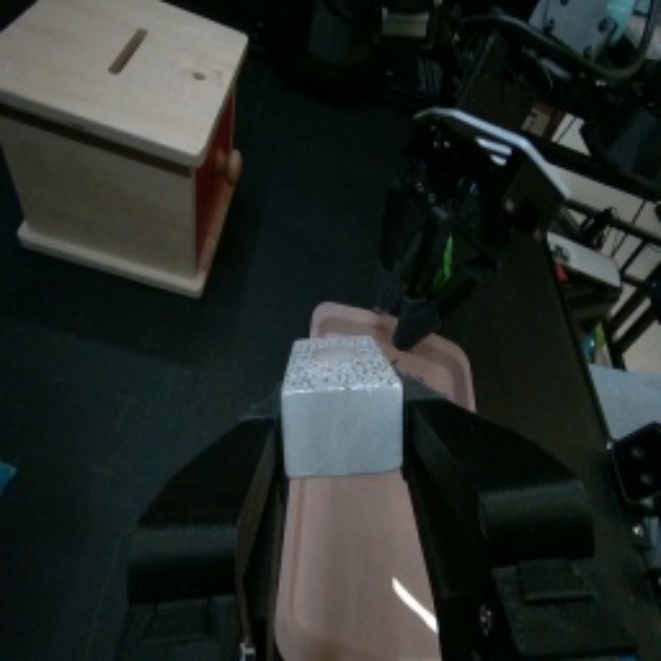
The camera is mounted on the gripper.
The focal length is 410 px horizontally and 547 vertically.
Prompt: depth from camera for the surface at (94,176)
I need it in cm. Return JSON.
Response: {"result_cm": 27.5}

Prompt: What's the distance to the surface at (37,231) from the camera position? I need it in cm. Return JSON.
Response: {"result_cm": 30.6}

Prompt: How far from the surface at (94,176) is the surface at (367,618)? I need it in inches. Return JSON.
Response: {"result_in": 11.1}

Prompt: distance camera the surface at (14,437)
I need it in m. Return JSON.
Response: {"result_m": 0.241}

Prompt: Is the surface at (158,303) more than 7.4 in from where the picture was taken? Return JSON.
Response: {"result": true}

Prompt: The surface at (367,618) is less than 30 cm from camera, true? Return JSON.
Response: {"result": true}

